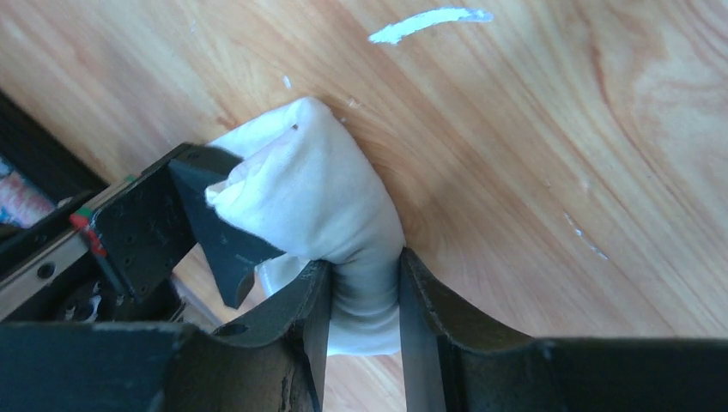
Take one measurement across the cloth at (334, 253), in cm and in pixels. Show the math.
Physical size: about 11.0 cm
Edges: (250, 122), (397, 350)
Size in the image = sqrt((397 - 250)^2 + (350 - 122)^2) = 271 px
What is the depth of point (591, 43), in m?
0.080
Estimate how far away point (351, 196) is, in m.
0.126
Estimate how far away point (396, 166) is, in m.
0.129
